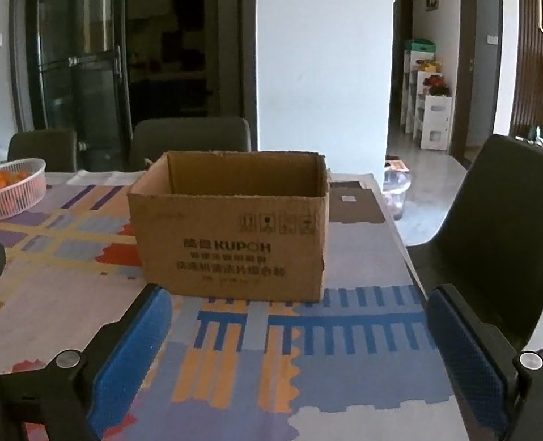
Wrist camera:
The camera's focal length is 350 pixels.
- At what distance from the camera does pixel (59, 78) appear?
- 66.2 inches
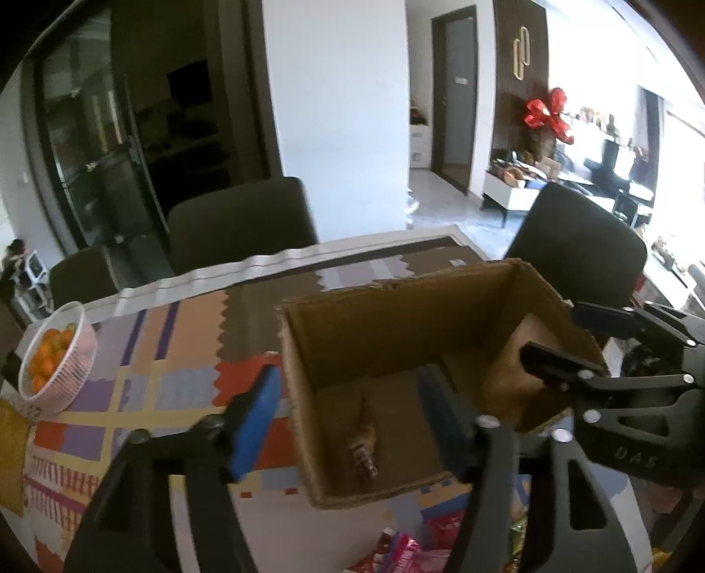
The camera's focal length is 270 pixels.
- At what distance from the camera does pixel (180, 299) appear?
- 17.7 inches
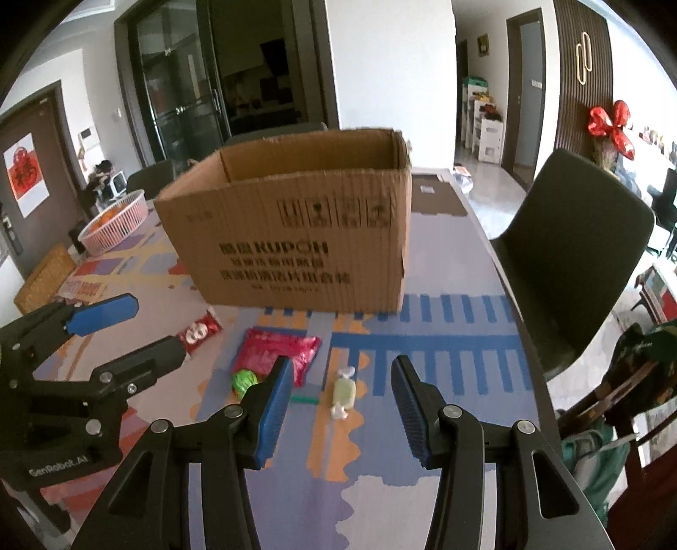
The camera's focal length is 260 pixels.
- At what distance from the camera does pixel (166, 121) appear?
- 49.3 inches
